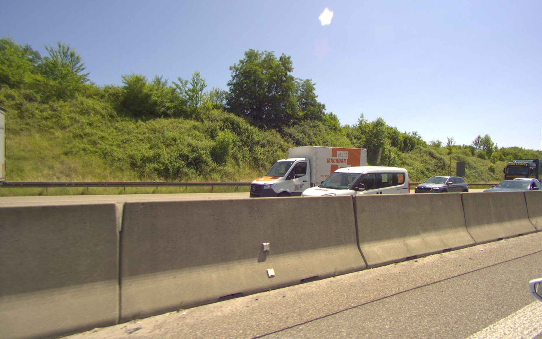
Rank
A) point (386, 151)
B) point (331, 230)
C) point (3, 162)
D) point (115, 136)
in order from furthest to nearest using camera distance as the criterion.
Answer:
point (386, 151)
point (115, 136)
point (3, 162)
point (331, 230)

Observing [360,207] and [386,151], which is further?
[386,151]

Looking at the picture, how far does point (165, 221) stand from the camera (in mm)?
3192

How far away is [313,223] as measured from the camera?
14.0 ft

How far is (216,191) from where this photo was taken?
756 inches

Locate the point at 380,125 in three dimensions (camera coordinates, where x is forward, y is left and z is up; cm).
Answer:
(3991, -1547, 637)

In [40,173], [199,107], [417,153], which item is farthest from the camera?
[417,153]

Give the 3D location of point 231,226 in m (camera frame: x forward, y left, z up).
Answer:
(3.59, 0.53, -0.68)

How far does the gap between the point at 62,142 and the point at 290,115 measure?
82.7 feet

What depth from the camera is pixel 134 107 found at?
2985 cm

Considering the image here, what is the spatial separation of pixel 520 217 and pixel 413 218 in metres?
5.01

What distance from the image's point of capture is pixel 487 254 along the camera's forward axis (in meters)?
5.38

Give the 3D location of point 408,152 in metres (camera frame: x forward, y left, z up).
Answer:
(46.04, -22.38, 3.08)

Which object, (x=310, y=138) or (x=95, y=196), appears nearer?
(x=95, y=196)

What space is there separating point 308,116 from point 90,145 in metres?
29.7

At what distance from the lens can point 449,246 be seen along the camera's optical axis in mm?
5790

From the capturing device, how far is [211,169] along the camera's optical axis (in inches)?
1000

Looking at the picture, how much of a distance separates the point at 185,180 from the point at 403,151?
3885 cm

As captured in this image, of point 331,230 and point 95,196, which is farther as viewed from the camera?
point 95,196

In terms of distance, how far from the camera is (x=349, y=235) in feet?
15.1

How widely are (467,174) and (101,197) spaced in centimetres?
5315

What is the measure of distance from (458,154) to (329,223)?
193 ft

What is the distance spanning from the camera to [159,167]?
2254 cm
